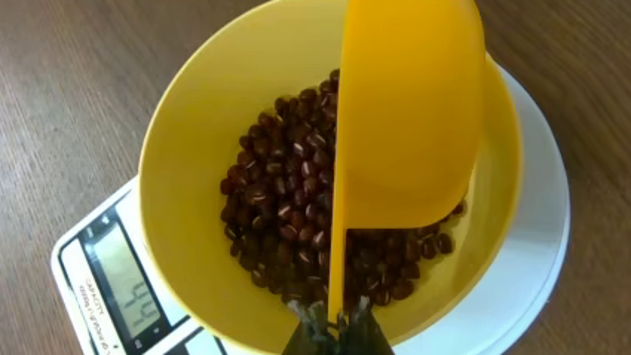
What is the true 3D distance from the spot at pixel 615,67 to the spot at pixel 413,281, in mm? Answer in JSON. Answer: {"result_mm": 146}
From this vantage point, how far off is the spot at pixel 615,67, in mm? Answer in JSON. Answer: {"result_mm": 214}
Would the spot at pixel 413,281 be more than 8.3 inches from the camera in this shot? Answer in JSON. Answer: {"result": false}
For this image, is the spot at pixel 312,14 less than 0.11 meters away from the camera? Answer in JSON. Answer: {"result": false}
